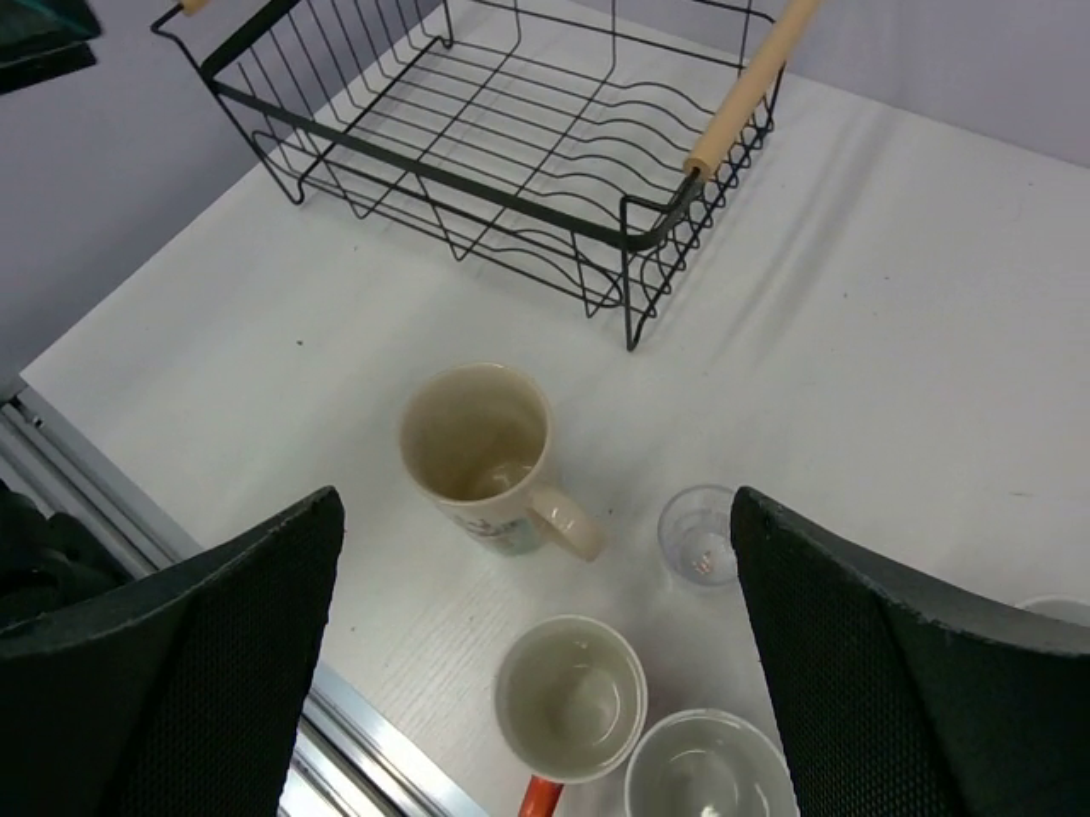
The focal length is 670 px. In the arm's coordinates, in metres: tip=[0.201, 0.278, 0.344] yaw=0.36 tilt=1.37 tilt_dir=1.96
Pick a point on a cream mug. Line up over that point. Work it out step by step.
Cream mug: pixel (479, 429)
Going straight down, the gripper lands at: (610, 683)
Error right in the image ≈ -0.074 m
Error up in the image ≈ 0.149 m
Image right, in the arm's axes = (cos(yaw), sin(yaw)) = (cos(0.36), sin(0.36)) = (0.936, 0.352)
Image up, in the arm's axes = (-sin(yaw), cos(yaw)) = (-0.352, 0.936)
Move = error right * image right + error up * image up = -0.074 * (0.936, 0.352) + 0.149 * (-0.352, 0.936) = (-0.122, 0.113) m
New position = tip + move = (0.201, 0.278) + (-0.122, 0.113) = (0.079, 0.391) m
Distance to move = sqrt((-0.122)^2 + 0.113^2) = 0.166 m
Lined up to begin with (within 0.02 m)? 0.166 >= 0.02, so no
